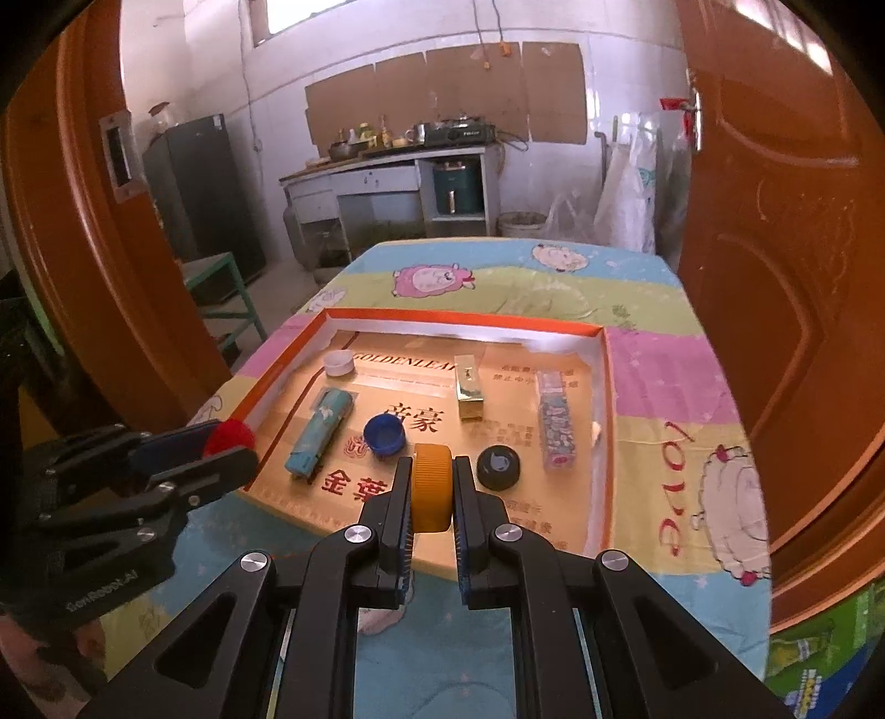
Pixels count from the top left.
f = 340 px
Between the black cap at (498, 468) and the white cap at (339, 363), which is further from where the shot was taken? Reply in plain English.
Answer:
Of the white cap at (339, 363) and the black cap at (498, 468), the more remote from the camera is the white cap.
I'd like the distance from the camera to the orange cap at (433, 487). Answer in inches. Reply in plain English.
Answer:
The depth of the orange cap at (433, 487) is 3.9in.
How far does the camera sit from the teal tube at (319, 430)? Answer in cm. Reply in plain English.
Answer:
The camera is separated from the teal tube at (319, 430) by 25.7cm.
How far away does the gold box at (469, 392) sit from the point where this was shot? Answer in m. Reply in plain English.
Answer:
In camera coordinates, the gold box at (469, 392) has a depth of 0.253m.
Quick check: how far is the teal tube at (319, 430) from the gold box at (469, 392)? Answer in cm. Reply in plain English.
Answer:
Going straight from the teal tube at (319, 430) to the gold box at (469, 392) covers 12.0cm.
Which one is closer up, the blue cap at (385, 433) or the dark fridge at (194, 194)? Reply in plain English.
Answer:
Comparing how far the blue cap at (385, 433) and the dark fridge at (194, 194) are from the camera, the nearer is the blue cap.
